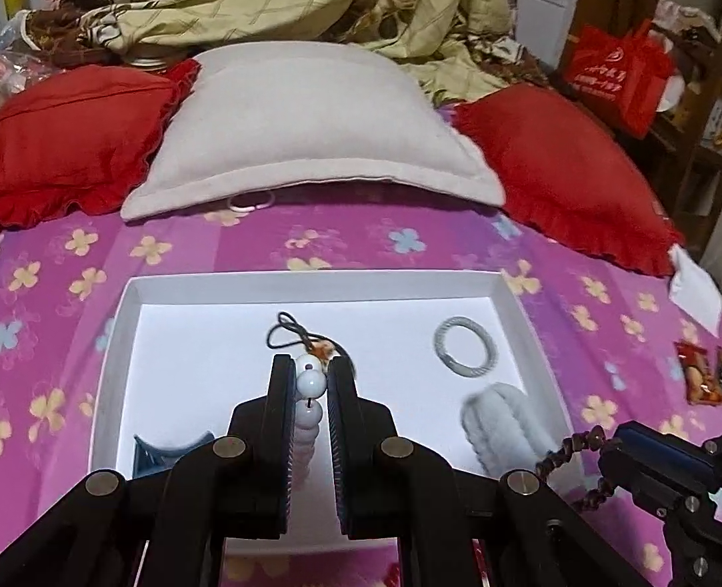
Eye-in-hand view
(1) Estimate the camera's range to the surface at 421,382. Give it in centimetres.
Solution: 32.6 cm
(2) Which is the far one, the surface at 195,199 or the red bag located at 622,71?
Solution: the red bag located at 622,71
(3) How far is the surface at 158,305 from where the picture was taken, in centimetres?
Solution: 32.5 cm
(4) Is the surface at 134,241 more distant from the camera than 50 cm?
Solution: no
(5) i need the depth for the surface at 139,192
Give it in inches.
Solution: 14.7 in
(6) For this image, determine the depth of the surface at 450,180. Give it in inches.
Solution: 17.6 in
